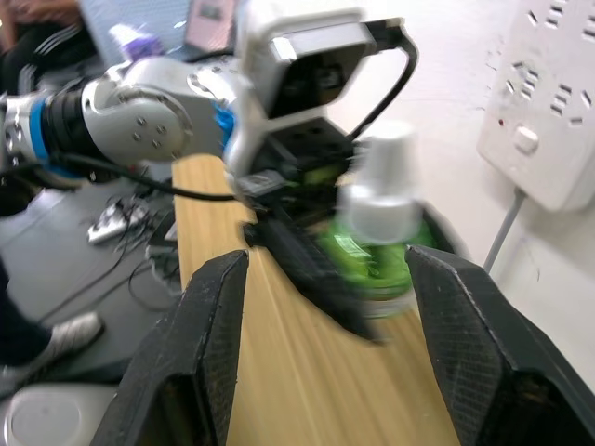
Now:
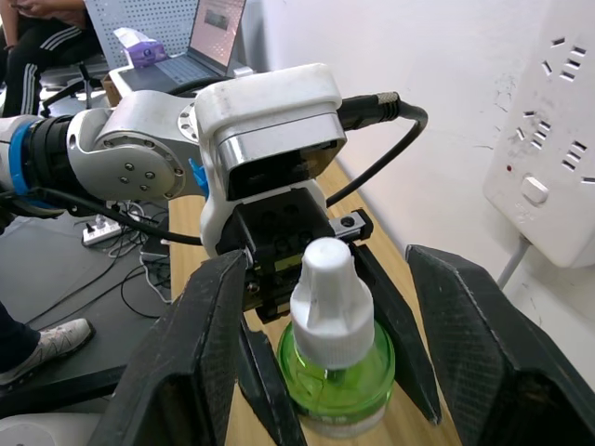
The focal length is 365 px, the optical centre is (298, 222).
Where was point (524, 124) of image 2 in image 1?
[513, 76]
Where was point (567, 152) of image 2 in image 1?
[554, 97]
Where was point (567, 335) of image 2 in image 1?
[564, 283]
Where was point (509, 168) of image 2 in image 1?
[500, 122]
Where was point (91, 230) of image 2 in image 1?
[96, 229]
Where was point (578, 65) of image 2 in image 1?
[561, 11]
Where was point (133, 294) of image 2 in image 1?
[140, 288]
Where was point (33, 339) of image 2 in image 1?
[45, 336]
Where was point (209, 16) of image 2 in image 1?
[203, 9]
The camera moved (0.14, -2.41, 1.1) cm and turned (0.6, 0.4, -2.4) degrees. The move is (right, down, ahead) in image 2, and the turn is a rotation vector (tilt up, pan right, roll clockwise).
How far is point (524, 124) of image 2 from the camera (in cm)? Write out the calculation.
In image 1: (513, 76)
Lens distortion: small
With the camera's turn undone = (513, 76) rotated by (-0.6, -0.4, 2.4) degrees = (515, 90)
Disparity in y = 90 - 124 = -34 px
Pixels from centre = 90 - 222 = -132 px
Depth = (focal length * move down - pixels from centre * move ahead) / disparity = (365 * (-2.41) - (-132) * 1.1) / (-34) = (-879.65 - (-145.2)) / (-34) = -734.45 / (-34) = 21.6 cm
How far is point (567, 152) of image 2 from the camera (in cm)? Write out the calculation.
In image 1: (554, 97)
Lens distortion: small
With the camera's turn undone = (554, 97) rotated by (-0.6, -0.4, 2.4) degrees = (554, 113)
Disparity in y = 113 - 152 = -39 px
Pixels from centre = 113 - 222 = -109 px
Depth = (focal length * move down - pixels from centre * move ahead) / disparity = (365 * (-2.41) - (-109) * 1.1) / (-39) = (-879.65 - (-119.9)) / (-39) = -759.75 / (-39) = 19.5 cm
